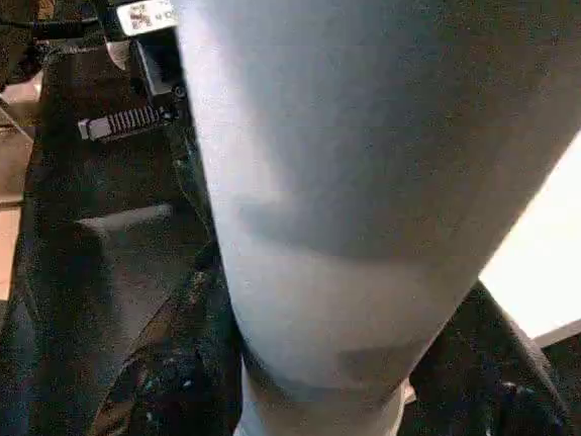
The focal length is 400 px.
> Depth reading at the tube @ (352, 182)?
About 0.046 m.
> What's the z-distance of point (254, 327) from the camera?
About 0.073 m.
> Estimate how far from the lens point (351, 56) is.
About 0.039 m.
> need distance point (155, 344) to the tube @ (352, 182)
About 0.043 m.
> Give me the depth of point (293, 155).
About 0.046 m.
